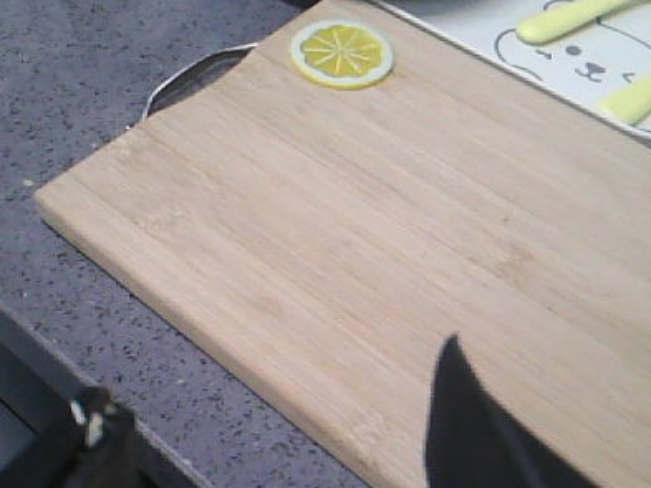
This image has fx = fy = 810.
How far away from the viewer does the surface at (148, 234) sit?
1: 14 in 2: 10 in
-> 1: 14 in
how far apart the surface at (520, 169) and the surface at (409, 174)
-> 2 in
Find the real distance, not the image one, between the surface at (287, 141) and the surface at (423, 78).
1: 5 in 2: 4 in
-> 2: 4 in
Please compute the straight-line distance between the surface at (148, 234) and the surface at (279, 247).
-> 2 in
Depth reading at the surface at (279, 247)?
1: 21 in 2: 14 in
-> 2: 14 in
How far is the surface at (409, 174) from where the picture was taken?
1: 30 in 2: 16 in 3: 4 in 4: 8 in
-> 2: 16 in
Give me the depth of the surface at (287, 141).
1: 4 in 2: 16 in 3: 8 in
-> 2: 16 in
